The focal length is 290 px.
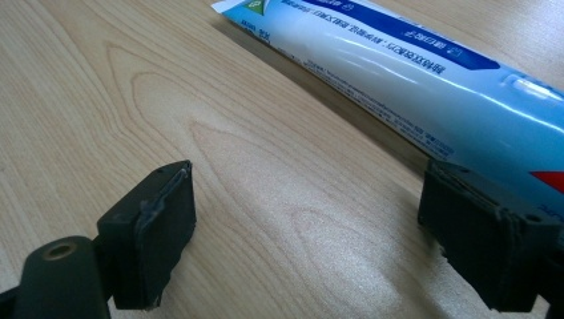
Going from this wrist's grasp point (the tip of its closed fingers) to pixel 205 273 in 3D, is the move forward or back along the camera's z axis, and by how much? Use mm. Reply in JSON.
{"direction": "back", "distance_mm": 18}

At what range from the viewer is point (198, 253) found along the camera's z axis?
9.8cm

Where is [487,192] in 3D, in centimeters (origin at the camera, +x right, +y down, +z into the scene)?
(4.8, 0.8, 6.7)

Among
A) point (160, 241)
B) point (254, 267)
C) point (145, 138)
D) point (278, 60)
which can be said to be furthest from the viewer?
point (278, 60)

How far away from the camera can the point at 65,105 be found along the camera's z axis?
130 millimetres

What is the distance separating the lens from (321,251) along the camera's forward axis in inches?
3.84

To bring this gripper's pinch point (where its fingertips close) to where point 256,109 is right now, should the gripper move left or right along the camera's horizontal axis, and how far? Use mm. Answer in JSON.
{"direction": "left", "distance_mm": 20}

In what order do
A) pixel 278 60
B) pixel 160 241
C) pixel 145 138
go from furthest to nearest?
pixel 278 60 → pixel 145 138 → pixel 160 241

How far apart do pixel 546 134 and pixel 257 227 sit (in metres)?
0.091

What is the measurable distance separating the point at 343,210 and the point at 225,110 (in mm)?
65

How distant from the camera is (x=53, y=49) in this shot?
5.81 inches

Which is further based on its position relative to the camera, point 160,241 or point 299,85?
point 299,85

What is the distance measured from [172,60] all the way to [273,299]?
118mm

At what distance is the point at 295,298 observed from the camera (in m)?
0.091

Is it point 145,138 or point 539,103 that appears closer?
point 539,103

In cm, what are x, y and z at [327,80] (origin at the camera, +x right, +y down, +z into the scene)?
(2.0, -3.4, 12.3)

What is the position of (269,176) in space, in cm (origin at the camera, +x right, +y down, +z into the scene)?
(-0.5, 0.7, 11.1)

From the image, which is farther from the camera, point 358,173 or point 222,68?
point 222,68

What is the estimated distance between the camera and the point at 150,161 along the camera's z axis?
4.53 inches

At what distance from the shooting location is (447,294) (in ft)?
0.297

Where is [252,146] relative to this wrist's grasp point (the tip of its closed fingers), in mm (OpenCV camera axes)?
(-21, -12, 5)

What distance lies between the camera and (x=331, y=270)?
0.095 metres

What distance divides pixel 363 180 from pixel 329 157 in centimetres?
1.6

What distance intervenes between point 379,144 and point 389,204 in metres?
0.025

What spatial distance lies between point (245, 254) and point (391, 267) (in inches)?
1.92

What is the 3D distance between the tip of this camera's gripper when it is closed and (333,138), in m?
0.020

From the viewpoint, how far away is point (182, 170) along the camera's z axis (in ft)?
0.273
